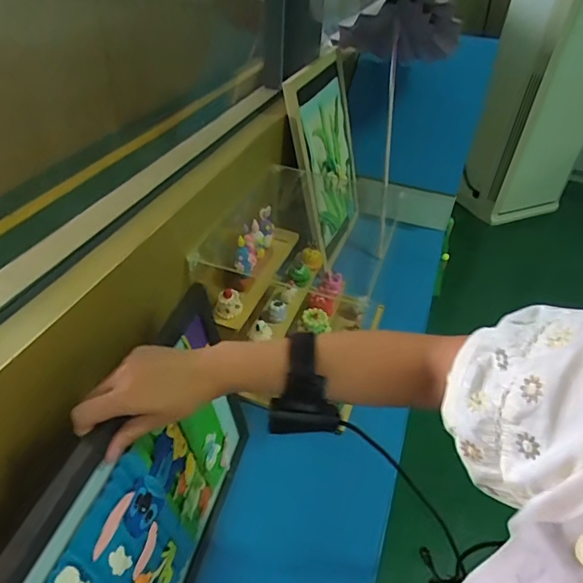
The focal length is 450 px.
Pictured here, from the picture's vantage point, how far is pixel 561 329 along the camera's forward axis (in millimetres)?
280

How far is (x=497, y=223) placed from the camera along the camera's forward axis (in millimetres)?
2480

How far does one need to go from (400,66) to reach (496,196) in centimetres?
156.1

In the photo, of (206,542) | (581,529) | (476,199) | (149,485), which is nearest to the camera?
(581,529)

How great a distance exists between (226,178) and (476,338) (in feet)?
2.111

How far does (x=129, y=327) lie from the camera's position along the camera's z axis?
1.847 ft

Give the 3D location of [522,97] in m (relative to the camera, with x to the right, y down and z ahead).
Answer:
(0.970, -0.813, 1.901)

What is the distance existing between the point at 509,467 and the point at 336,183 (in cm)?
77.7

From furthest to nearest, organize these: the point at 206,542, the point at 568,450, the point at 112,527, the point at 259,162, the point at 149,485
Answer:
the point at 259,162
the point at 206,542
the point at 149,485
the point at 112,527
the point at 568,450

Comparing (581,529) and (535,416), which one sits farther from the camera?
(535,416)

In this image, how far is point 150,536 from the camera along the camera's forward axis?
1.494 feet

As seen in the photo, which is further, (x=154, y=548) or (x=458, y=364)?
(x=154, y=548)

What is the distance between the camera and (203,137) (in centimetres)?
75.6

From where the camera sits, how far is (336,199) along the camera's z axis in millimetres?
980

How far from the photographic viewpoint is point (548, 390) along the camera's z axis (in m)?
0.259

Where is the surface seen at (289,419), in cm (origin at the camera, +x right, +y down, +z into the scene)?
(-0.2, 12.4, 43.8)

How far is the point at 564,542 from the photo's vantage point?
0.202 m

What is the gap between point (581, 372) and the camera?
24.4 centimetres

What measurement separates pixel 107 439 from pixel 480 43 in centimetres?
120.3

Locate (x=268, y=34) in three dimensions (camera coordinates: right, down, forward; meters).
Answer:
(-0.044, -0.508, 0.893)

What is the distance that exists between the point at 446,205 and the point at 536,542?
0.986 m

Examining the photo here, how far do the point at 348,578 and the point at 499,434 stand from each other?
1.316 ft

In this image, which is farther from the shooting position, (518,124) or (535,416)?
(518,124)
